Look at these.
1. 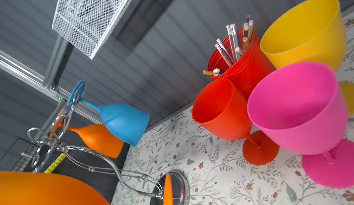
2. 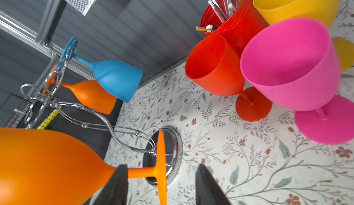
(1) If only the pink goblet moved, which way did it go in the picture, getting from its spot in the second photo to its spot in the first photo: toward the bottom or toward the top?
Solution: toward the bottom
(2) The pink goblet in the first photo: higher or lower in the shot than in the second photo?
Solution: lower
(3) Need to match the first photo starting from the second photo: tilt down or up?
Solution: up
